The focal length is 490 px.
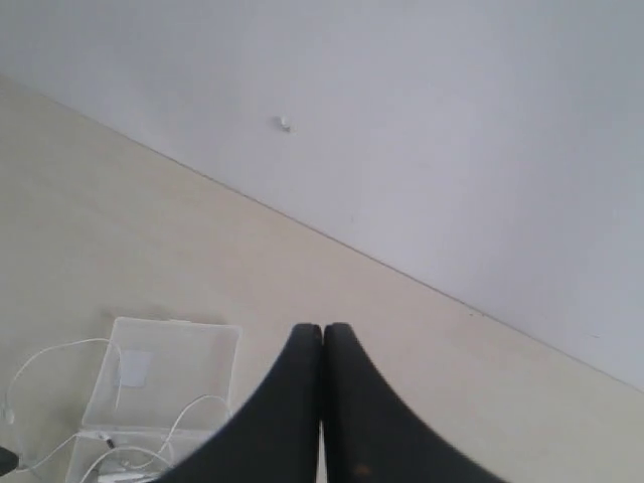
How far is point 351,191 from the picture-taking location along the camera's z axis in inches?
18.06

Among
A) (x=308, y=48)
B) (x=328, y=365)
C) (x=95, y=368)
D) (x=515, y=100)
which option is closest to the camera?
(x=328, y=365)

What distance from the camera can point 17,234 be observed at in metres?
0.501

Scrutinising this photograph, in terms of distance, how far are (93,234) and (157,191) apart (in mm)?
82

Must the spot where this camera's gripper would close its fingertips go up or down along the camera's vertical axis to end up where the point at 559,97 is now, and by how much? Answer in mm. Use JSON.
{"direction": "up", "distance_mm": 111}

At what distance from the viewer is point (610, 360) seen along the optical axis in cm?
45.8

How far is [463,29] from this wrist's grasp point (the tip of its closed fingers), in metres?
0.258

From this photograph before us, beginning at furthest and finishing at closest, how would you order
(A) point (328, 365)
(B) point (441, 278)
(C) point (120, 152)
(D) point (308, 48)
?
(C) point (120, 152) → (B) point (441, 278) → (D) point (308, 48) → (A) point (328, 365)

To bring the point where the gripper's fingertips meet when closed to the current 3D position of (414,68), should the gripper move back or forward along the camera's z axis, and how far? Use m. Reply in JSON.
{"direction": "forward", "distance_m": 0.223}

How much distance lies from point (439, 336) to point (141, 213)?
0.334 meters

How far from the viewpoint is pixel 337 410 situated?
0.084 m

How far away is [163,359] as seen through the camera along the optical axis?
436 mm

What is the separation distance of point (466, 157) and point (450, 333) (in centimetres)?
19.8

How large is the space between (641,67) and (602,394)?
1.071ft

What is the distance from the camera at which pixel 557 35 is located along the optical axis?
0.286 metres

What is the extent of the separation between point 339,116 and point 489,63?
12.6 cm

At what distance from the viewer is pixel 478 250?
0.435 metres

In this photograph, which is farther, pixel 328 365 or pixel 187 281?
pixel 187 281

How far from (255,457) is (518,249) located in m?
0.387

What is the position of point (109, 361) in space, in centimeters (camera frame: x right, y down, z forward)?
(-18.2, 12.1, 43.2)

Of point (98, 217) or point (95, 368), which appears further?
point (98, 217)

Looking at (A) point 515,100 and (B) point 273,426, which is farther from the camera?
(A) point 515,100

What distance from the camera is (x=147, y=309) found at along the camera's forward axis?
466 millimetres

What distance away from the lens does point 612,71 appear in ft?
0.938

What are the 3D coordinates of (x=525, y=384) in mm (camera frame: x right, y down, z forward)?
(192, 153, 467)

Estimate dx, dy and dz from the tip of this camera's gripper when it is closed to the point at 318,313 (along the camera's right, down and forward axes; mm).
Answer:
(-3, 56, 365)

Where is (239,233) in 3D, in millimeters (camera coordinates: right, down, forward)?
(-86, 13, 532)
